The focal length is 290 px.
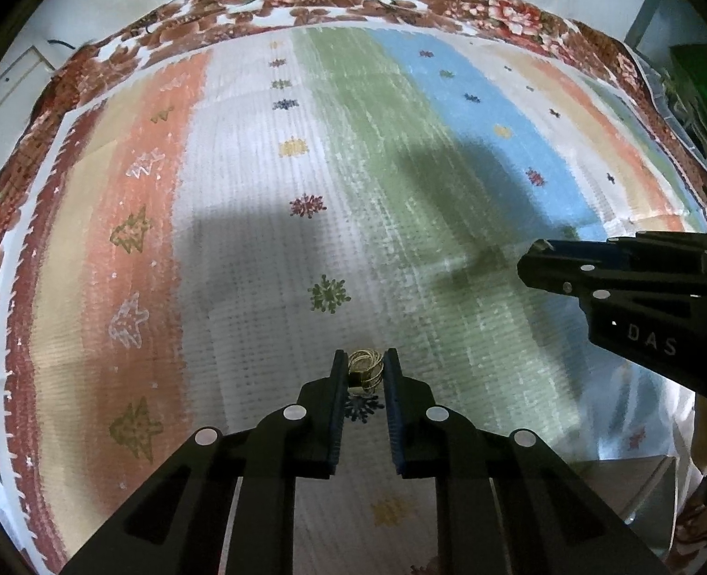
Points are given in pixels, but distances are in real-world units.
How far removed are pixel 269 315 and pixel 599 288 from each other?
155mm

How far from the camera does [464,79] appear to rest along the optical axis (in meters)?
0.261

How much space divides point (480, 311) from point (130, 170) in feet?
0.991

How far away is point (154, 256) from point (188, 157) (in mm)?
90

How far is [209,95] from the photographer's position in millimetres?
226

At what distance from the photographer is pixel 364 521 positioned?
0.352 feet

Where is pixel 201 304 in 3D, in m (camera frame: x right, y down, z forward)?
(-0.087, 0.009, 0.149)

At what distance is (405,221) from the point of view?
0.175m

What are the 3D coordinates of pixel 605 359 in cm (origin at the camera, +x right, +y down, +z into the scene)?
(18.2, 5.2, 14.4)

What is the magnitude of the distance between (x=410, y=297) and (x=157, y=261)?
0.530ft

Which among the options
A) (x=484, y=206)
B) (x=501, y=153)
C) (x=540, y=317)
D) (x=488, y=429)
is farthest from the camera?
(x=501, y=153)

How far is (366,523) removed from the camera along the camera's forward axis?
107 mm

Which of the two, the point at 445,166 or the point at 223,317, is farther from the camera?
the point at 445,166

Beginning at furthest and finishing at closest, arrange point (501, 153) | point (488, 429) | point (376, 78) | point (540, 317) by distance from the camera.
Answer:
point (376, 78), point (501, 153), point (540, 317), point (488, 429)

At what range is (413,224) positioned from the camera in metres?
0.174

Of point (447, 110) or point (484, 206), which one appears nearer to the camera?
point (484, 206)

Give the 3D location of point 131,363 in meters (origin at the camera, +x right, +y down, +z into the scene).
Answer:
(-0.135, 0.045, 0.132)

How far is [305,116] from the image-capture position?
0.210 metres

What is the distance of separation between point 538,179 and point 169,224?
29.4cm

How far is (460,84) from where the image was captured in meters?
0.253

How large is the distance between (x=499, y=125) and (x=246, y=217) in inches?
9.74

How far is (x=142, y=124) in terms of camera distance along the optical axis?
8.34 inches

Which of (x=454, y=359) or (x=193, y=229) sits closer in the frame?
(x=454, y=359)
